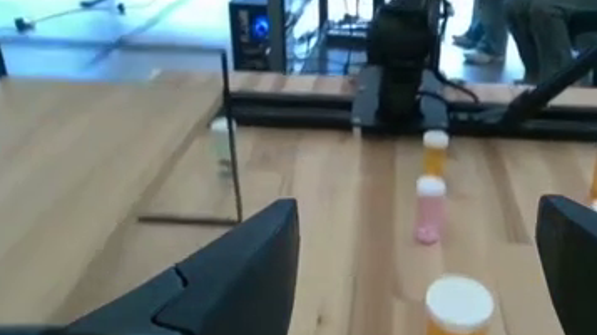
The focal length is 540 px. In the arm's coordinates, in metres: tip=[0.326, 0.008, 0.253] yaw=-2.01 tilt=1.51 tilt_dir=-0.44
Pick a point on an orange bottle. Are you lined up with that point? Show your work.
Orange bottle: at (459, 332)
Going straight down, the gripper lands: below the picture
Gap right in the picture ≈ 0.056 m
Gap up in the picture ≈ 0.175 m
Picture right, in the arm's axes = (cos(yaw), sin(yaw)) = (cos(-2.01), sin(-2.01)) = (-0.425, -0.905)
Picture up, in the arm's axes = (-sin(yaw), cos(yaw)) = (0.905, -0.425)
Move = gap right × picture right + gap up × picture up = 0.056 × (-0.425, -0.905) + 0.175 × (0.905, -0.425) = (0.135, -0.125) m
Goal = tip + move = (0.326, 0.008) + (0.135, -0.125) = (0.461, -0.117) m
Distance to move = √(0.135² + (-0.125)²) = 0.184 m
Lined up (within 0.02 m)? 0.184 ≥ 0.02, so no
